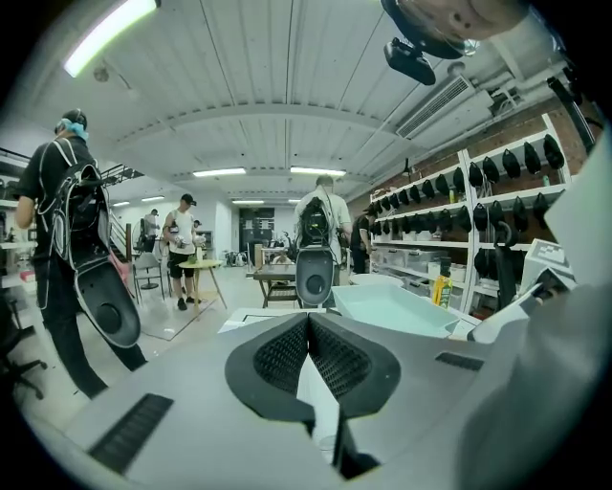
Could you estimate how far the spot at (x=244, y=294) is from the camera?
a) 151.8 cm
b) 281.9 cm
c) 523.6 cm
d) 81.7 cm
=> b)
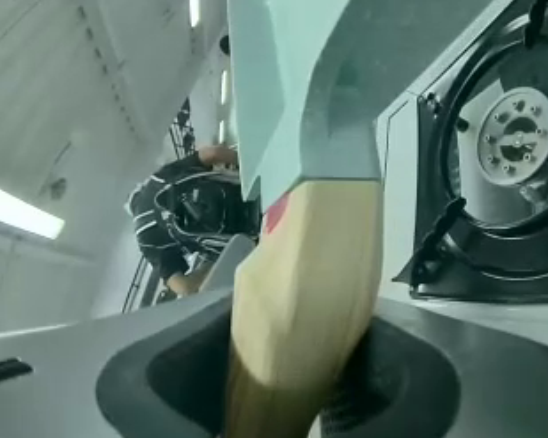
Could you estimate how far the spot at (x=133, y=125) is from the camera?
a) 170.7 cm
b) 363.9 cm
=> b)
